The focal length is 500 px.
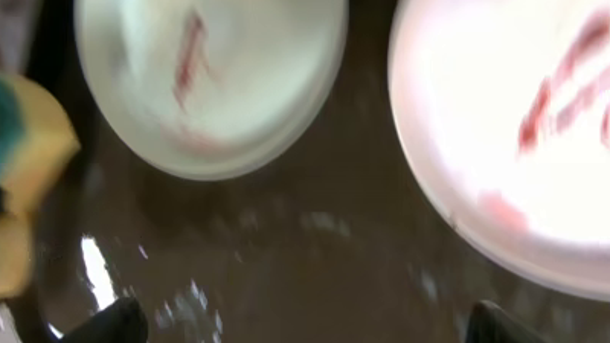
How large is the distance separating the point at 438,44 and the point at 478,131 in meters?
0.046

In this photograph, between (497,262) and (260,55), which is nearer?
(497,262)

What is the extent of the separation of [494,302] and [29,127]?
25.1cm

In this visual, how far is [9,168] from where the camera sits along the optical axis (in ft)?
0.860

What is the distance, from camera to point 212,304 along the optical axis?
0.305 m

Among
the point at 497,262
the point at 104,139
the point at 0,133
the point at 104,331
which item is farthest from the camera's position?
the point at 104,139

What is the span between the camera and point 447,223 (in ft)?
0.821

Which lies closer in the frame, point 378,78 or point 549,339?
point 549,339

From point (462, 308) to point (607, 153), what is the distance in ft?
0.323

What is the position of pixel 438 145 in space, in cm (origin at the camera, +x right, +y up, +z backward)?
(6.5, 1.3, -23.9)

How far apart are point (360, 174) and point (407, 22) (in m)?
0.084

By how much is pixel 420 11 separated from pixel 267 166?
121 millimetres

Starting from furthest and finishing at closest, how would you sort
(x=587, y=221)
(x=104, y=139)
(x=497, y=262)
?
(x=104, y=139) → (x=497, y=262) → (x=587, y=221)

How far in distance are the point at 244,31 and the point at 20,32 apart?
0.206m

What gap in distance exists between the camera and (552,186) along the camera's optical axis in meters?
0.225

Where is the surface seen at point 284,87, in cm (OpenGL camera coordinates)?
(-1.2, 4.8, -27.7)

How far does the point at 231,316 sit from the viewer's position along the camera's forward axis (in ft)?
0.984

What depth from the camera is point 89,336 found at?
0.252ft

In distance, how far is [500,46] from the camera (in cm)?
22.6

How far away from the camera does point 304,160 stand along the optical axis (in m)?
0.281

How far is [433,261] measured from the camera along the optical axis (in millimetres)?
253

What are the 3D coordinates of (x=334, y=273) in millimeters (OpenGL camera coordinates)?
(16, -55, -274)

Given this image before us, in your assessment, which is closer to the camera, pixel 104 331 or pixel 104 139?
pixel 104 331
